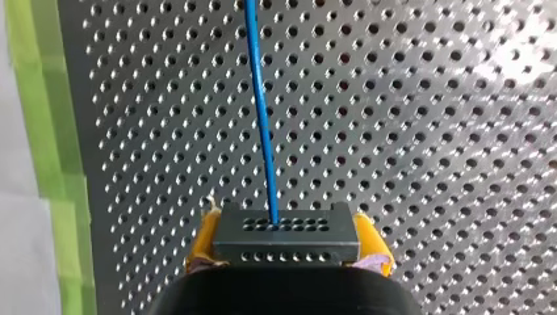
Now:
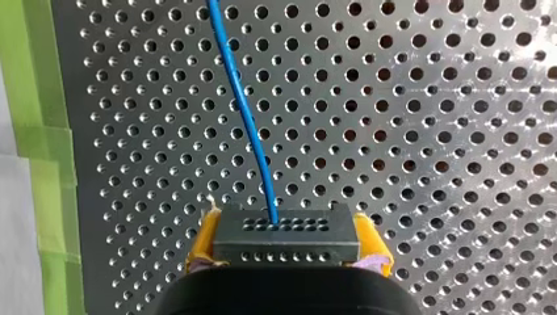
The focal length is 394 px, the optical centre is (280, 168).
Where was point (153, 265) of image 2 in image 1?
[157, 288]
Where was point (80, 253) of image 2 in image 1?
[94, 278]
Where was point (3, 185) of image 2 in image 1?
[25, 221]
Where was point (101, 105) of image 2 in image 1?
[112, 156]
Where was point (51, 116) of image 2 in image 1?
[69, 165]
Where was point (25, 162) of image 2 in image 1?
[46, 202]
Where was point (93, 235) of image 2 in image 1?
[106, 263]
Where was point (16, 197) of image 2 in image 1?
[37, 231]
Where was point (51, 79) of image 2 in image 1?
[68, 135]
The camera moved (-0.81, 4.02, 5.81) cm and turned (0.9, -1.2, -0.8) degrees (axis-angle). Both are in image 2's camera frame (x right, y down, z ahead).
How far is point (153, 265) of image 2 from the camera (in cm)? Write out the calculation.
Same point in image 1: (157, 288)
Lens distortion: small
Corrected for the turn = (157, 288) rotated by (-0.9, 1.2, 0.8) degrees = (164, 292)
Shift in y = 292 − 265 = 27 px
Pixels from centre = 292 − 168 = 124 px
Depth = (focal length × move down − pixels from centre × move ahead) ÷ shift = (394 × 4.02 − 124 × 5.81) ÷ 27 = (1583.88 − 720.44) ÷ 27 = 863.44 ÷ 27 = 32.0 cm
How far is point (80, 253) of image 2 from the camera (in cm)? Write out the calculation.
Same point in image 1: (94, 278)
Lens distortion: small
Corrected for the turn = (94, 278) rotated by (-0.9, 1.2, 0.8) degrees = (102, 281)
Shift in y = 281 − 253 = 28 px
Pixels from centre = 281 − 168 = 113 px
Depth = (focal length × move down − pixels from centre × move ahead) ÷ shift = (394 × 4.02 − 113 × 5.81) ÷ 28 = (1583.88 − 656.53) ÷ 28 = 927.35 ÷ 28 = 33.1 cm
